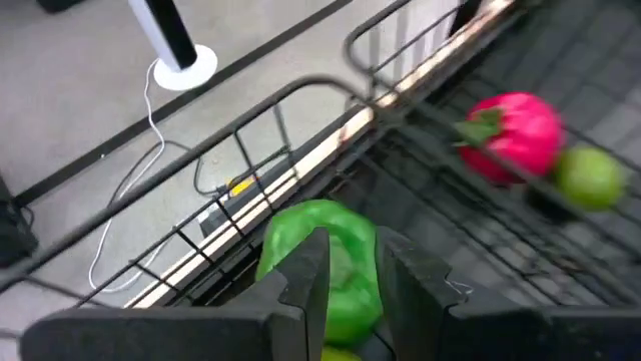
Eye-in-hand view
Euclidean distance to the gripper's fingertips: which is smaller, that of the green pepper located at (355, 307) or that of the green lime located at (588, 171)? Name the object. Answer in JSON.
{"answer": "green pepper"}

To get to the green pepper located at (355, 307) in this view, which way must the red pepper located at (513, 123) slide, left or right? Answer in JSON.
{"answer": "left"}

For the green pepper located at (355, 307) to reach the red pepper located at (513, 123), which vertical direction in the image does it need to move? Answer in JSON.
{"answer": "up"}

